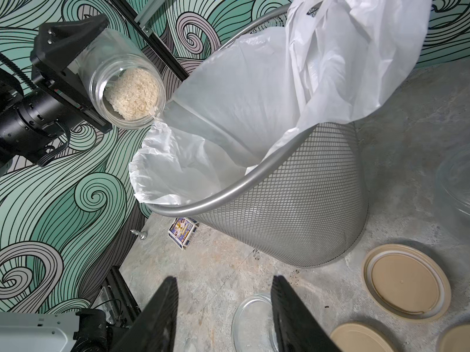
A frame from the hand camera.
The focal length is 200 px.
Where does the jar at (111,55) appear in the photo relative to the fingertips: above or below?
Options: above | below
above

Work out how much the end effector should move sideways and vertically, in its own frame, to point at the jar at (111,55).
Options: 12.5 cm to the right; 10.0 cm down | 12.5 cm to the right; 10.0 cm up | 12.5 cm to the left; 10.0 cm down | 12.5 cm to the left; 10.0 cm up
12.5 cm to the left; 10.0 cm up

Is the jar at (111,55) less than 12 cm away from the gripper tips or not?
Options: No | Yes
No

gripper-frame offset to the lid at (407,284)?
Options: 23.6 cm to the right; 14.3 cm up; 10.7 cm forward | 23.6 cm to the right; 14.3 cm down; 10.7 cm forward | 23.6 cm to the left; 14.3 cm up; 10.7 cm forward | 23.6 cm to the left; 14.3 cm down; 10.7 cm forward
23.6 cm to the right; 14.3 cm down; 10.7 cm forward

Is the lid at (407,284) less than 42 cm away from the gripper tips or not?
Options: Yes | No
Yes

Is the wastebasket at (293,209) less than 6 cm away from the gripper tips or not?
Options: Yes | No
No

